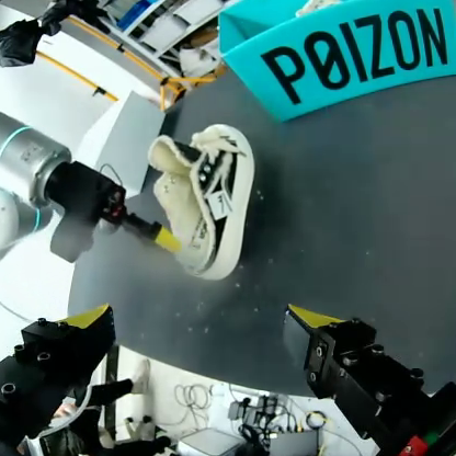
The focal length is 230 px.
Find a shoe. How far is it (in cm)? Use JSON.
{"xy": [204, 195], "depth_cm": 29.3}
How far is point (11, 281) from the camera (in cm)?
112.1
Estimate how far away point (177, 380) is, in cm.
117.6
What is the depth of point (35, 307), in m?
1.22
